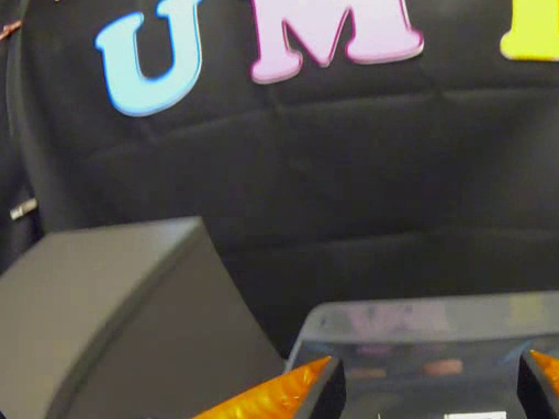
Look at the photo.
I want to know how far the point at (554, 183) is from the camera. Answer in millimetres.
594 millimetres

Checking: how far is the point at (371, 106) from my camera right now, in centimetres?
66.5 centimetres

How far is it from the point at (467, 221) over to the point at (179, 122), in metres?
0.712 metres

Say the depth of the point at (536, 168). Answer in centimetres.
59.6 centimetres

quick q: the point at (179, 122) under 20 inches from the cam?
nope

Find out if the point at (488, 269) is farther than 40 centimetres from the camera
yep

